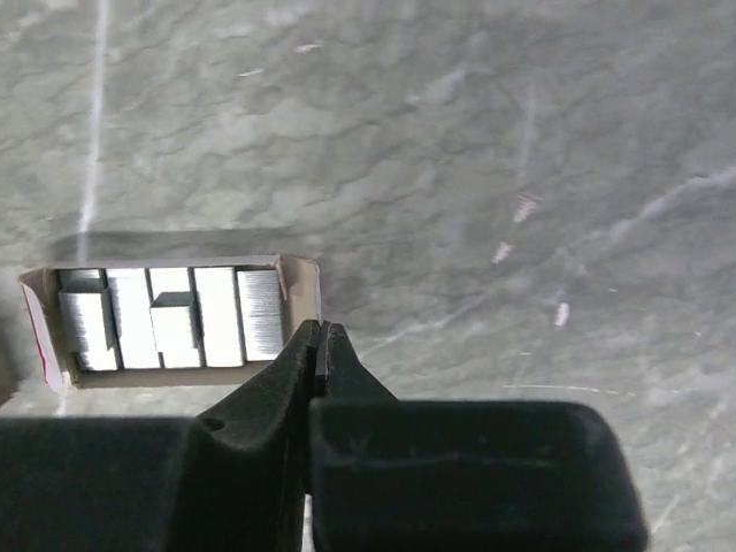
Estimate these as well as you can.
As far as I can tell, point (101,92) is 134 mm from the camera.
As far as I can tell, point (298,114) is 141 mm from the camera.
As far as I can tell, point (455,148) is 149 mm from the camera.
As far as I can tell, point (292,361) is 108 mm from the camera.
As far as I can tell, point (641,314) is 174 mm from the camera.
As far as I can tell, point (76,44) is 130 mm from the camera.
The camera sees point (350,213) at a depth of 153 mm.
